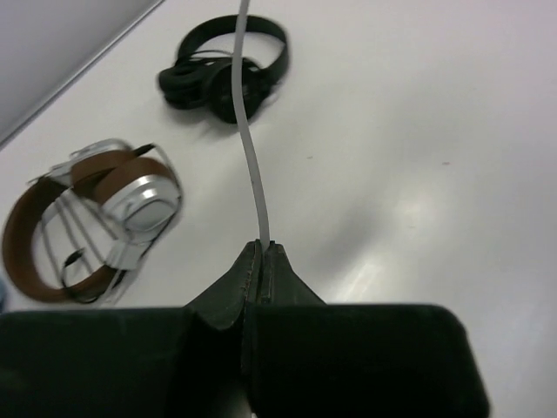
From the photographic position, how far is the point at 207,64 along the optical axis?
1.317 ft

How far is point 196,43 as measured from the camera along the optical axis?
1.538 feet

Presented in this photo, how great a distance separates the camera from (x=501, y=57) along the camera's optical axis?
1.305 ft

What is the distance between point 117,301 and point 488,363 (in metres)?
0.346

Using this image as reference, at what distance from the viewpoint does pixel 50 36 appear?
18.94 inches

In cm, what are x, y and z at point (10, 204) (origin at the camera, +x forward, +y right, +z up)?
(41.3, -33.2, 0.6)

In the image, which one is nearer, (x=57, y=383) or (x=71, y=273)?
(x=57, y=383)

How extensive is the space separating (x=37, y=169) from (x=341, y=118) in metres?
0.384

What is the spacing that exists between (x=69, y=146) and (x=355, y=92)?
369 millimetres

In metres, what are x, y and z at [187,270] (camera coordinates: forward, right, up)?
(0.348, -0.096, -0.062)

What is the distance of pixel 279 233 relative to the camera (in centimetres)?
35.0

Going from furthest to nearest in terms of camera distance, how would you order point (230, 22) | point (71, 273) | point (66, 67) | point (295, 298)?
point (66, 67), point (230, 22), point (71, 273), point (295, 298)

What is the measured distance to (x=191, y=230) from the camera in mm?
365

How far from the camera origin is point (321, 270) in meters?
0.329

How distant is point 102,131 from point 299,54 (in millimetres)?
276

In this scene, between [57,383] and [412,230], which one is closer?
[57,383]

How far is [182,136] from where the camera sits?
418 millimetres
